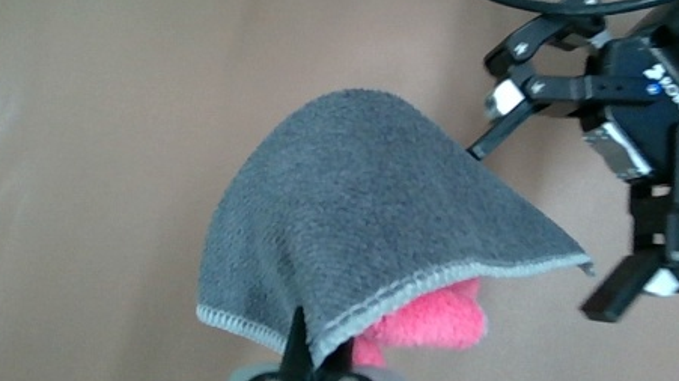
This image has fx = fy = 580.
For my lab report, what is the width of the towel?
a) 4 centimeters b) 2 centimeters c) 9 centimeters d) 1 centimeter
Answer: c
